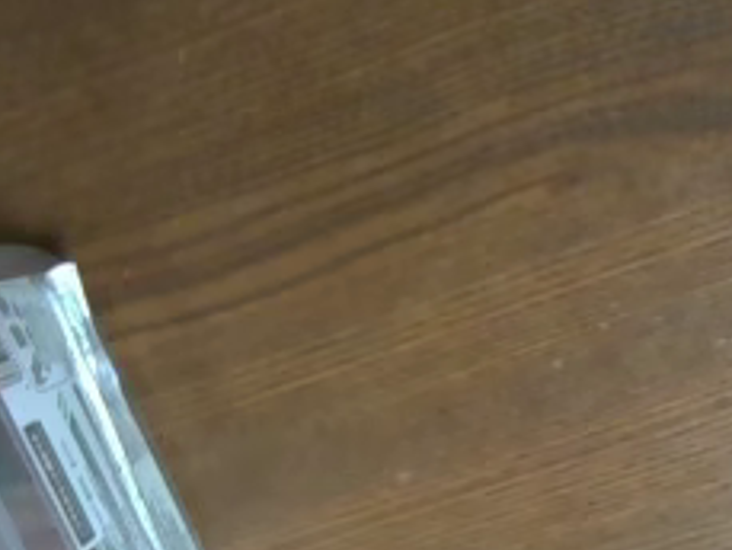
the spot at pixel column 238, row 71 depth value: 29.9 centimeters
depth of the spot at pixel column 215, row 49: 29.9 centimeters
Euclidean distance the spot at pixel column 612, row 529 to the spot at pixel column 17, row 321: 16.7 centimeters
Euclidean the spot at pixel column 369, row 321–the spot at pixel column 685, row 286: 9.0 centimeters
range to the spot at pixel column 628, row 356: 28.5 centimeters
